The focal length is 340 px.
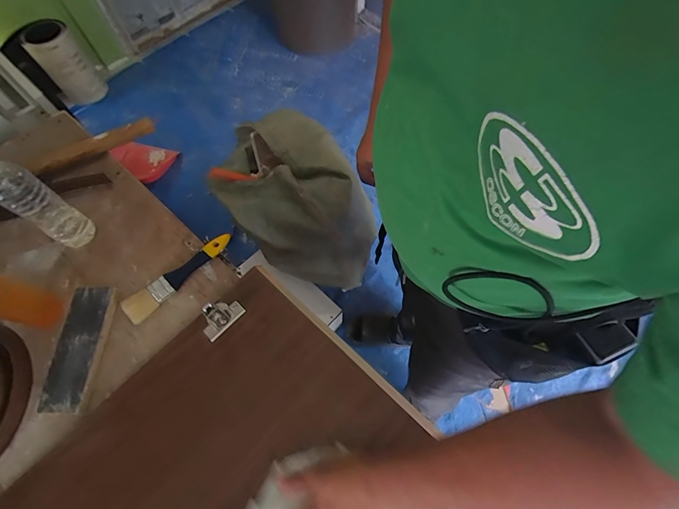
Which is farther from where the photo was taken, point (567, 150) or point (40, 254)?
point (40, 254)

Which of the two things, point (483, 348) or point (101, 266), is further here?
point (101, 266)

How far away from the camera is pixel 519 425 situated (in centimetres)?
31.9

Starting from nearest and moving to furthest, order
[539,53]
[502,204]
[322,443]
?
[539,53], [502,204], [322,443]

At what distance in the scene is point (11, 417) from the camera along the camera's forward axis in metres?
0.45

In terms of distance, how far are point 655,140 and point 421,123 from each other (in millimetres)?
163

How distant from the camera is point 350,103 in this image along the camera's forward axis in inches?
69.13

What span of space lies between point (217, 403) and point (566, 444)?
383 millimetres

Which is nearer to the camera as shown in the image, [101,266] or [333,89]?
[101,266]

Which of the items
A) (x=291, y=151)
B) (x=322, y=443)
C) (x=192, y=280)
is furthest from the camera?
(x=291, y=151)

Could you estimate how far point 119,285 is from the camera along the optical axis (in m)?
0.53

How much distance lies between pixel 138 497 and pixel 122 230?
0.40m

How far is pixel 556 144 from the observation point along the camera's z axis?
169 millimetres

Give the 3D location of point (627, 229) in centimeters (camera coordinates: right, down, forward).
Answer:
(14.0, -1.2, 16.6)

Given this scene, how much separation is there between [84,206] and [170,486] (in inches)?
18.70

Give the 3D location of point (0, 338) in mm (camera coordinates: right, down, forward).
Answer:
(-491, 122, 494)

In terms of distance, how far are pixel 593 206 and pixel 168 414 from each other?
49.1cm

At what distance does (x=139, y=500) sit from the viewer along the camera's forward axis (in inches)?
15.67

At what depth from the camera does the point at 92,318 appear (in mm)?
501

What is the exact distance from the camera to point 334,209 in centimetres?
83.4

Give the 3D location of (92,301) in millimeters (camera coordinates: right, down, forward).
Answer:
(-370, 70, 512)

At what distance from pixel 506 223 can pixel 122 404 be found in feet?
1.64

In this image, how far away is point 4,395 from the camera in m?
0.47
